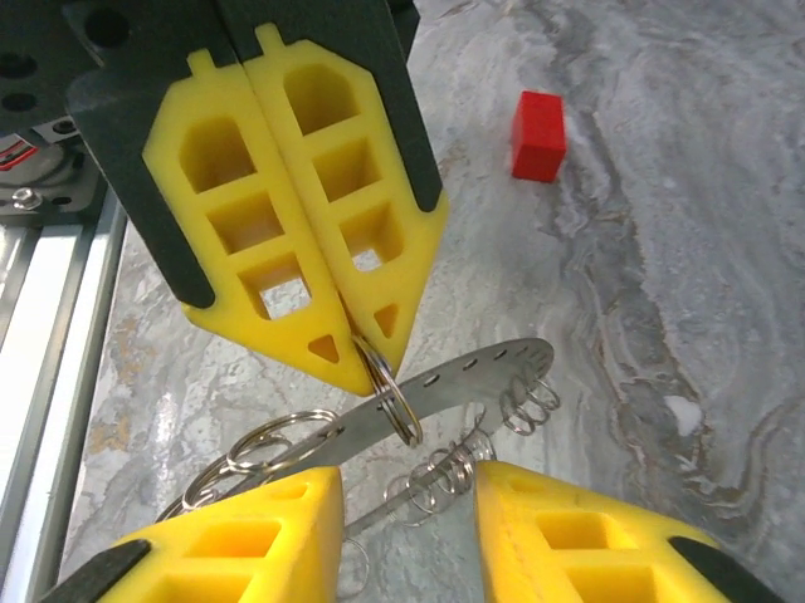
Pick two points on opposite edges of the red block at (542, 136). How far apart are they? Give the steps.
True size: about 3.5 cm
Edges: (512, 136), (565, 136)
Size in the image = 565 - 512 = 53 px
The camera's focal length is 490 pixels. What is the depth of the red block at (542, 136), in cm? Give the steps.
Distance = focal length * true size / size in the image = 490 * 3.5 / 53 = 32.4 cm
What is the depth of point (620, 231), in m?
0.319
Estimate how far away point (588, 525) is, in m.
0.072
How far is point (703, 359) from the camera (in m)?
0.270
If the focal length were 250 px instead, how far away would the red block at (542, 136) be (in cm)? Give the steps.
Distance = focal length * true size / size in the image = 250 * 3.5 / 53 = 16.5 cm
